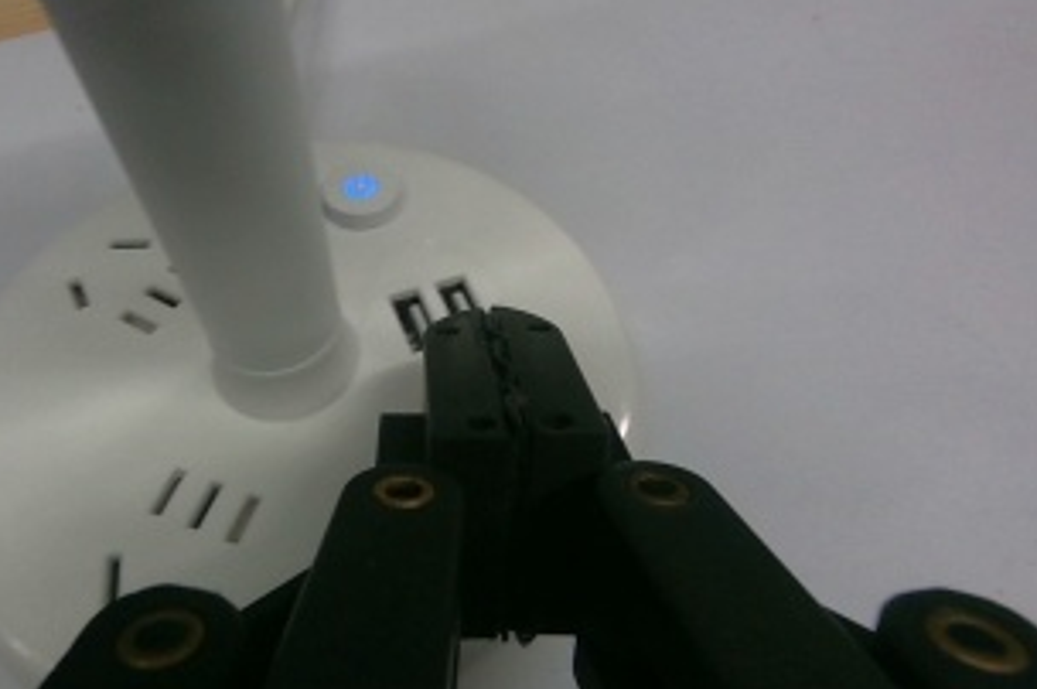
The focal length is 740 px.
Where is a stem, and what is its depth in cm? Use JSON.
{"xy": [209, 144], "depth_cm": 7.8}
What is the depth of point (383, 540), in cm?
6.5
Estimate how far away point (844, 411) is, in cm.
14.9
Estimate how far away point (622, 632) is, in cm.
6.7
